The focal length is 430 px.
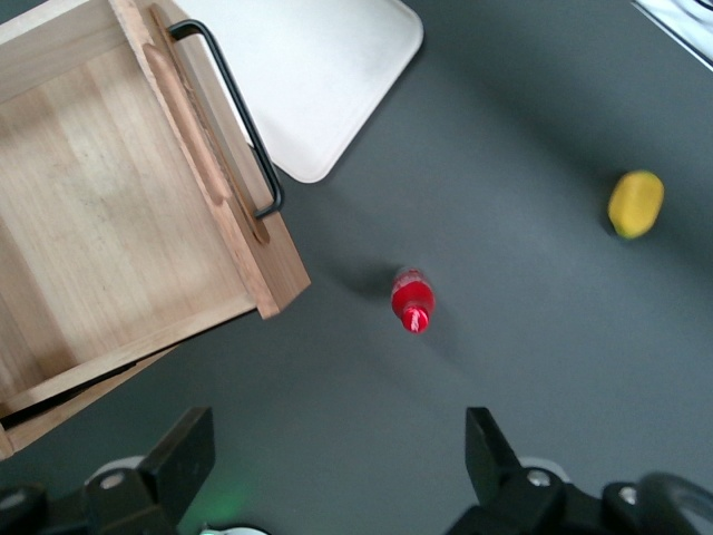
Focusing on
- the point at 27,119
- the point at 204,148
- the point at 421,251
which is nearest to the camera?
the point at 204,148

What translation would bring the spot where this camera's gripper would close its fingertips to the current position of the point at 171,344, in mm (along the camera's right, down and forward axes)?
(-159, 15, 224)

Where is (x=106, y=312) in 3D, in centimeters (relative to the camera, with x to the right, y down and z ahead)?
(-26.3, 4.6, 43.9)

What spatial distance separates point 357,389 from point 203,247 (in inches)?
13.79

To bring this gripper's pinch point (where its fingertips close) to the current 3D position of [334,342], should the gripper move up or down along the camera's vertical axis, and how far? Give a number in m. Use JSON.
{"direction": "down", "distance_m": 0.060}

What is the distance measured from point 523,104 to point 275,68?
0.34 metres

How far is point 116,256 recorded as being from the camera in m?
0.43

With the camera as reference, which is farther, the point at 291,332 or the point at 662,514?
the point at 291,332

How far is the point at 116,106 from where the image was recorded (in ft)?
1.33

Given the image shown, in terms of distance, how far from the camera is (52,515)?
9.6 cm

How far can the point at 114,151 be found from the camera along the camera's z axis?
41.5 cm

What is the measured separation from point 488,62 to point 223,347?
56.4 cm

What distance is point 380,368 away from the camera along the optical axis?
654 millimetres

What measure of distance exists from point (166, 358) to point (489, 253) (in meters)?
0.53

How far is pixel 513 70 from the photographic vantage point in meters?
0.57

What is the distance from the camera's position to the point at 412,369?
0.65 meters

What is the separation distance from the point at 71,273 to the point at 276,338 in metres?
0.30

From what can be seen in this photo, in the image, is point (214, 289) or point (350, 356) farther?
point (350, 356)

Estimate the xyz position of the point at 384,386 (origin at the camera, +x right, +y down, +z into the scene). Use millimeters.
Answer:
(35, 181, 659)

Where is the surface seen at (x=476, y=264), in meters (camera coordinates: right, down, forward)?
(0.164, -0.005, 0.618)

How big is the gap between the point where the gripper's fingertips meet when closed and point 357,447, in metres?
0.57

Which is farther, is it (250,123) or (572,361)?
(572,361)

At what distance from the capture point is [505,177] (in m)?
0.59

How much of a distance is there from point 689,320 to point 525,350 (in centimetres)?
23.3

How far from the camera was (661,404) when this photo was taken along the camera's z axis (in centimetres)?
63.0

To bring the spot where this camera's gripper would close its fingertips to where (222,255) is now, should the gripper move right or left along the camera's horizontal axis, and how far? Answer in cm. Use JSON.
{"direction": "left", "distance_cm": 12.8}

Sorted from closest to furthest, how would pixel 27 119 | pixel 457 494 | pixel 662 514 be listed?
1. pixel 662 514
2. pixel 27 119
3. pixel 457 494
